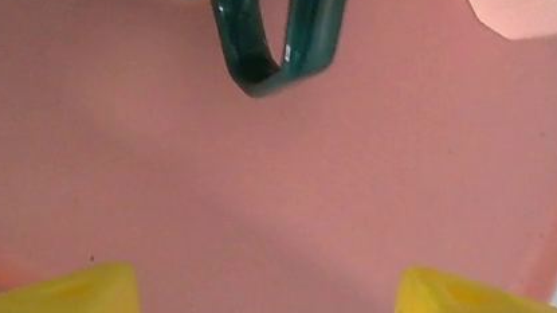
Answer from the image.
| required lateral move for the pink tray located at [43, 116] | Left |
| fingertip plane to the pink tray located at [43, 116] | 7 centimeters |
